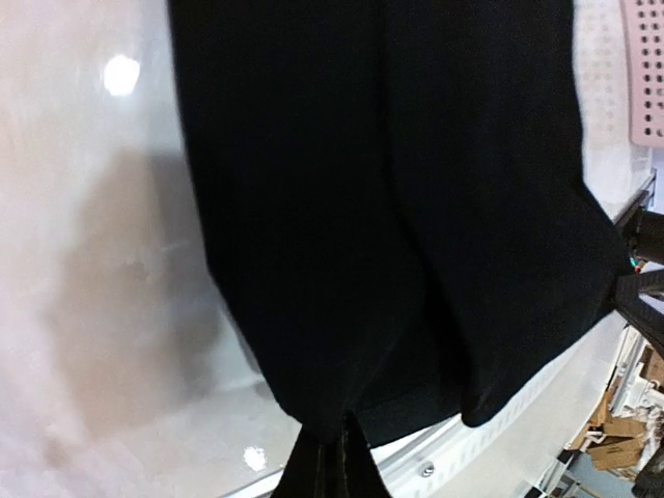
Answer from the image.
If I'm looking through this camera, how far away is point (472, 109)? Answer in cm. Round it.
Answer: 12 centimetres
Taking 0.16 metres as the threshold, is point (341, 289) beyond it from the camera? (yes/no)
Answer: No
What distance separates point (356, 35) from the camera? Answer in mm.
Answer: 93 millimetres
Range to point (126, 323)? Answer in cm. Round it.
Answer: 8 centimetres
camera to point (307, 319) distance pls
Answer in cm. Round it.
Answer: 10 centimetres
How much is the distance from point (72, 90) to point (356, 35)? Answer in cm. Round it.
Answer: 8 centimetres
